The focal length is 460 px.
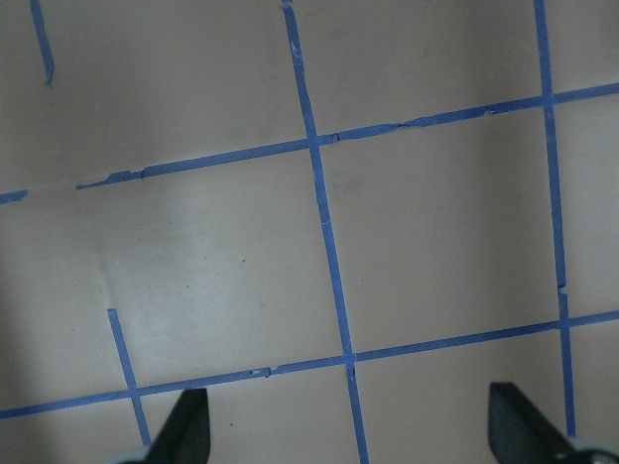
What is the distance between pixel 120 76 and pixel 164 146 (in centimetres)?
7.8

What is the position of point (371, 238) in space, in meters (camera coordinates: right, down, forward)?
(0.066, 0.007, 0.488)

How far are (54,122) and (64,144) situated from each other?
0.92 inches

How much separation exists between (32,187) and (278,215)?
0.842ft

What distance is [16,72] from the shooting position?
45.5 cm

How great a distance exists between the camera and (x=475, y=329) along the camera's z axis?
0.508m

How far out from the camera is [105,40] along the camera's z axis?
0.449m

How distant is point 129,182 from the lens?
476 mm

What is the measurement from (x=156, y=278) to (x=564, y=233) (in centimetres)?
43.8

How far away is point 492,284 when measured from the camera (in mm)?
498

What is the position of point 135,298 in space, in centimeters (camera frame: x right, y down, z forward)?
(-18.9, 7.3, 50.0)

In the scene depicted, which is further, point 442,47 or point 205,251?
point 205,251

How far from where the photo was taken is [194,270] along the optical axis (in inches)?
19.46

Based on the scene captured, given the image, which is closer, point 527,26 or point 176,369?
point 527,26

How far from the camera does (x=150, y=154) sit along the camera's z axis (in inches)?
18.53

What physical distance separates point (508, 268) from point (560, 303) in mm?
74

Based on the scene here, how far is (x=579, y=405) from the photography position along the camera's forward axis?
52.7 cm

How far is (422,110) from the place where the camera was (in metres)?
0.462

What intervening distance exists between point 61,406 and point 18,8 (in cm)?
42.3

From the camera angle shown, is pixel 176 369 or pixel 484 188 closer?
pixel 484 188

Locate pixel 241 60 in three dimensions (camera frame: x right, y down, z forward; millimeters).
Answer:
(-67, -168, 453)
